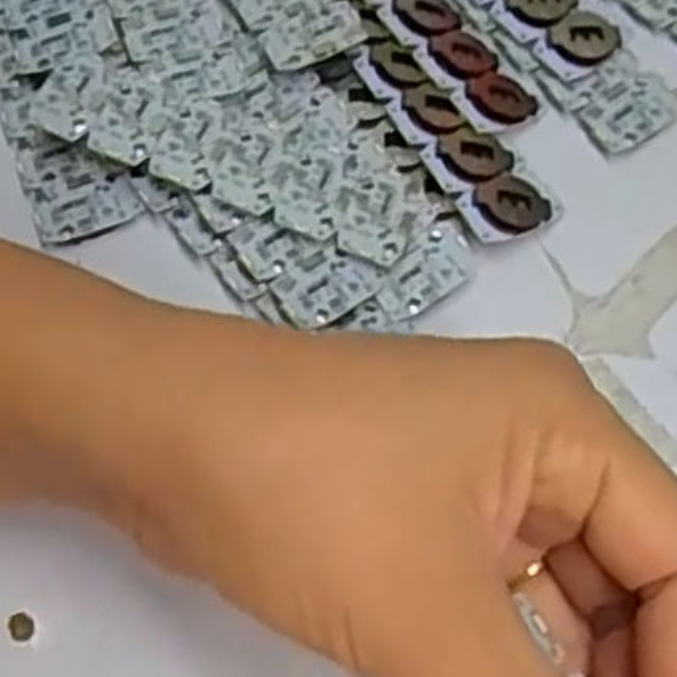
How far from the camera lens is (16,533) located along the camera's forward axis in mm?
282

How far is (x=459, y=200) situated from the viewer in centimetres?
31.6

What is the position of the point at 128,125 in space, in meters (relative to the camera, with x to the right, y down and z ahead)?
(-0.058, -0.058, 0.302)

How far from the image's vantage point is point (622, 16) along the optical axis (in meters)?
0.349

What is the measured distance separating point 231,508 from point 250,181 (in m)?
0.119

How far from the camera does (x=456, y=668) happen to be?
199 millimetres

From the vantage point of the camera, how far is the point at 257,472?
20.6 cm

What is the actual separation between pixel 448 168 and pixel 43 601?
157 millimetres

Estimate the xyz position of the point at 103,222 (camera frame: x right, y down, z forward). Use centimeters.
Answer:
(-6.6, -3.3, 31.1)

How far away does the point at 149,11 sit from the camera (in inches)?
12.87

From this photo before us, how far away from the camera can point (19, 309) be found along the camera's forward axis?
221mm

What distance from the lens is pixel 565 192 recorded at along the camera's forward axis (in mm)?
326

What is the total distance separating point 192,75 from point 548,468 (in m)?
0.166

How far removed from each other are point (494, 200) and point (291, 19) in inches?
3.16

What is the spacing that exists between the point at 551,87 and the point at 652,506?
165 mm

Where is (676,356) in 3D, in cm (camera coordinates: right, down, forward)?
(8.9, 0.4, 31.1)

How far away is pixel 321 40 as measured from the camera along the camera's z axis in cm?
32.4
